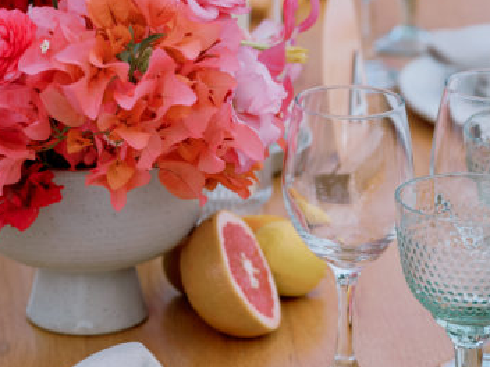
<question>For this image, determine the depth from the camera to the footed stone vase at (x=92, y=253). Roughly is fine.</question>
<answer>About 143 cm.</answer>
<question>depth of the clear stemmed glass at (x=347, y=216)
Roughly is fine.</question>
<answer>Estimated at 137 cm.</answer>
